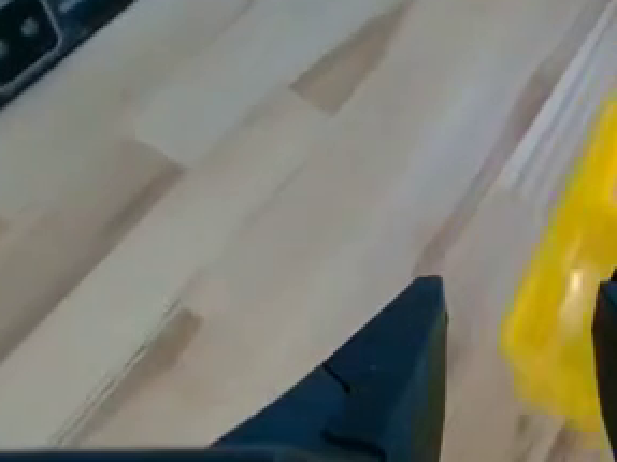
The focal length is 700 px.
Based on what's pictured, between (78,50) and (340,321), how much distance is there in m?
0.202

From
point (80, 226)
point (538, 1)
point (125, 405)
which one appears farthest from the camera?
point (538, 1)

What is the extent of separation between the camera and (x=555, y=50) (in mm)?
407

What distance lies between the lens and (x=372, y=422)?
0.209 feet

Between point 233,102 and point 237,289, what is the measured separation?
0.344ft

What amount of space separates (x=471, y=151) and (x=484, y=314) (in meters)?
0.093

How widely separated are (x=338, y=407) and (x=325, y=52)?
353 mm

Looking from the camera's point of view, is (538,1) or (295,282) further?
(538,1)

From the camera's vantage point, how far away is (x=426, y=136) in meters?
0.377

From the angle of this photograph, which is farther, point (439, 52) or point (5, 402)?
point (439, 52)

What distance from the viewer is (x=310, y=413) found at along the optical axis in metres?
0.066

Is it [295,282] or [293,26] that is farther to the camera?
[293,26]

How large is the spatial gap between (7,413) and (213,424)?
8.0 centimetres

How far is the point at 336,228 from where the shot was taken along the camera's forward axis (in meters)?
0.352

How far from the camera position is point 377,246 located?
0.349 m

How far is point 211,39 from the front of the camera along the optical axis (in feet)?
1.315

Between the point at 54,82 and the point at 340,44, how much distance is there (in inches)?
5.89

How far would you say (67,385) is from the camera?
320 millimetres

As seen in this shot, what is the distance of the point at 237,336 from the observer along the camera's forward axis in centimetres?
32.9

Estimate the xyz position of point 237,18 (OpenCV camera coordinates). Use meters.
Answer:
(-0.039, -0.121, 0.408)

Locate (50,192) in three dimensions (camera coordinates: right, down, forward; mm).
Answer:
(-117, -19, 358)

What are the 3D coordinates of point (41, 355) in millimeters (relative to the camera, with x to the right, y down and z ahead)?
(-108, 51, 326)

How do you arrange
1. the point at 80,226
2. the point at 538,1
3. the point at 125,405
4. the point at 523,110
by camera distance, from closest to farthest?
the point at 125,405, the point at 80,226, the point at 523,110, the point at 538,1
